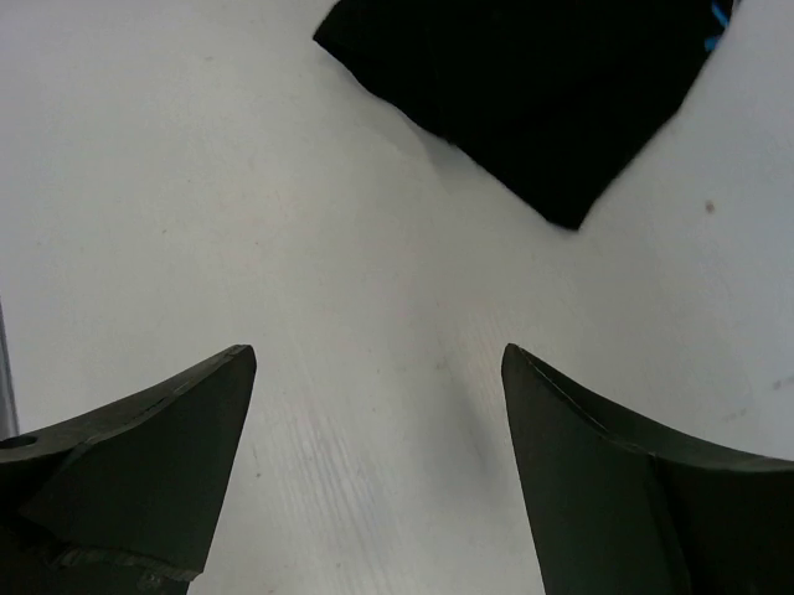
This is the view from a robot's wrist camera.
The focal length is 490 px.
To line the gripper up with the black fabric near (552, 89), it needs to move 10.3 cm right.
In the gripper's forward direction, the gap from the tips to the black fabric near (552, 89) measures 21.7 cm.
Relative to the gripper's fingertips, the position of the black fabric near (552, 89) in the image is higher.
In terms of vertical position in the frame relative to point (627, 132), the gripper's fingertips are further down.
